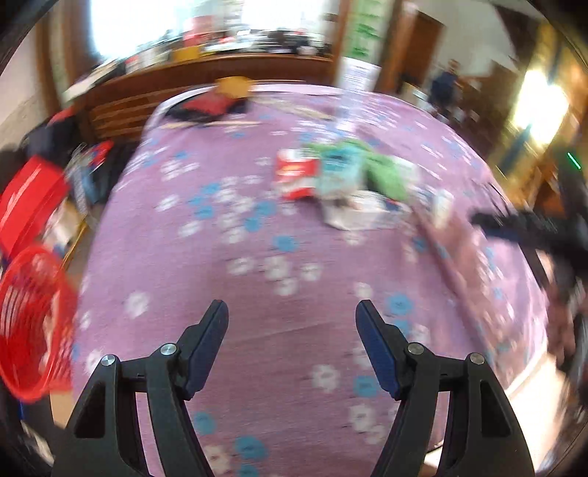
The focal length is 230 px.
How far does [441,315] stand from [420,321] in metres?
0.034

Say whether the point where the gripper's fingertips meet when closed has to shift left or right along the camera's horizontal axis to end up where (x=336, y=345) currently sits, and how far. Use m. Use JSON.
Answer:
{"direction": "right", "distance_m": 0.039}

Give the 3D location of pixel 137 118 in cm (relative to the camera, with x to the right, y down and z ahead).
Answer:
(-66.6, -54.3, 68.7)

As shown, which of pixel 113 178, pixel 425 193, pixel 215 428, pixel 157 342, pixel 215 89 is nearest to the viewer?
pixel 215 428

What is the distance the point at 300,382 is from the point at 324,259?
127 mm

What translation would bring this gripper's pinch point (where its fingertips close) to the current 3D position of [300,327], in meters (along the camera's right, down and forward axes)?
(0.007, 0.040, 0.063)

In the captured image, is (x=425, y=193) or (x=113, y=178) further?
(x=113, y=178)

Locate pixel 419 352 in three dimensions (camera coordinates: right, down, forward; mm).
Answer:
(48, 40, 68)

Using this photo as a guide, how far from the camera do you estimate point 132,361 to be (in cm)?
6.3

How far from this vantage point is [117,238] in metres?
0.216

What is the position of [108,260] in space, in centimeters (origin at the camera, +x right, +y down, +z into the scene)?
(-21.3, 1.9, 19.8)

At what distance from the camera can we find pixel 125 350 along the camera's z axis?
15.0 cm

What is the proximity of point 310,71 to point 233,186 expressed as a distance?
2.345ft

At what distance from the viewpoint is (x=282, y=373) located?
0.168 metres

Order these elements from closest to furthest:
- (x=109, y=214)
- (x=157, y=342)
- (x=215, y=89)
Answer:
(x=157, y=342) < (x=109, y=214) < (x=215, y=89)

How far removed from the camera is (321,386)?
0.163 metres

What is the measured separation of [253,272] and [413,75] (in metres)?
4.868

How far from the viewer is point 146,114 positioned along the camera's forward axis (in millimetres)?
683

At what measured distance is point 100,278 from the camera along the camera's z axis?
0.183m

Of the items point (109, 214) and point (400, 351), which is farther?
point (109, 214)

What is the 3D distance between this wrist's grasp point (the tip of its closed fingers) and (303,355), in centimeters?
7.9

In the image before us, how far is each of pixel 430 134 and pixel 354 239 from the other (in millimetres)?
528

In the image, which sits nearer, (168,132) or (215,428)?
(215,428)

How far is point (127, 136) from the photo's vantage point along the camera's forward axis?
74.9 centimetres

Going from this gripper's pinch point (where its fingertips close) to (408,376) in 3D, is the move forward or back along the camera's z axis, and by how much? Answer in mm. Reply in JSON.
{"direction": "back", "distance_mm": 70}

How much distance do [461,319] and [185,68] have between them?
39.73 inches

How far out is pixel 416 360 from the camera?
6.4cm
